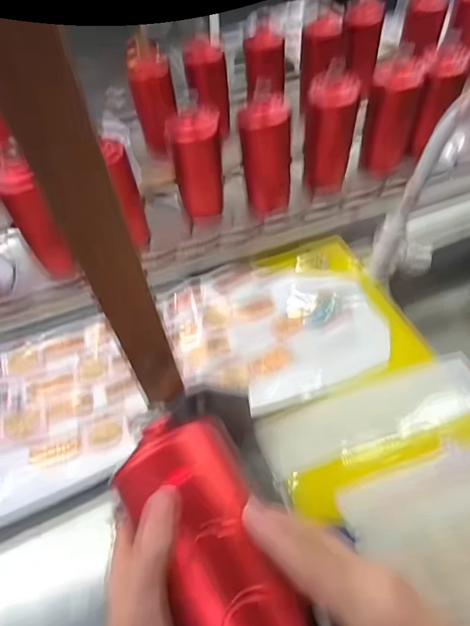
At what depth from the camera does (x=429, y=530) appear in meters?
0.414

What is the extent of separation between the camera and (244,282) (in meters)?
0.637

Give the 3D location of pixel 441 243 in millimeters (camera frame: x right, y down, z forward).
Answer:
(361, -122, 719)

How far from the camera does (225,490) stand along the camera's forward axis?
0.862ft

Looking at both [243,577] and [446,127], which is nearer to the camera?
[243,577]

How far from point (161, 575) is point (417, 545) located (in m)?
0.297

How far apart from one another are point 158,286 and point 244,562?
45.6 cm

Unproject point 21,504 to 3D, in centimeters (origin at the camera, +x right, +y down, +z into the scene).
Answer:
(-22.9, 20.5, 44.1)

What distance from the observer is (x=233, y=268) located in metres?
0.660

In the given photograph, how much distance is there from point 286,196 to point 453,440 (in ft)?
1.515

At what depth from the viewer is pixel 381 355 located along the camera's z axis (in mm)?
546

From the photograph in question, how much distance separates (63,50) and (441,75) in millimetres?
733

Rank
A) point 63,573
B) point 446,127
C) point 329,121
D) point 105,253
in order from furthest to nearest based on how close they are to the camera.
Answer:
point 329,121 → point 446,127 → point 63,573 → point 105,253

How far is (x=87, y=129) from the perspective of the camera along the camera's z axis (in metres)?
0.211

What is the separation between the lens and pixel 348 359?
0.547 meters

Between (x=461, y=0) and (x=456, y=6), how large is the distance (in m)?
0.013

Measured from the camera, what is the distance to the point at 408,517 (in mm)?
426

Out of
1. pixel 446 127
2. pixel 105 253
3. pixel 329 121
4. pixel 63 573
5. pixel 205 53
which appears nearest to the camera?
pixel 105 253

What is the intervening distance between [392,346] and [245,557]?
0.388 m

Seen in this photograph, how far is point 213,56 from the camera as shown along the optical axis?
0.822 m

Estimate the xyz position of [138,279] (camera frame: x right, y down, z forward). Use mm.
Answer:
(-68, -24, 289)

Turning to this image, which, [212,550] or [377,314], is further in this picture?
[377,314]

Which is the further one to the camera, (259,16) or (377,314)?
(259,16)
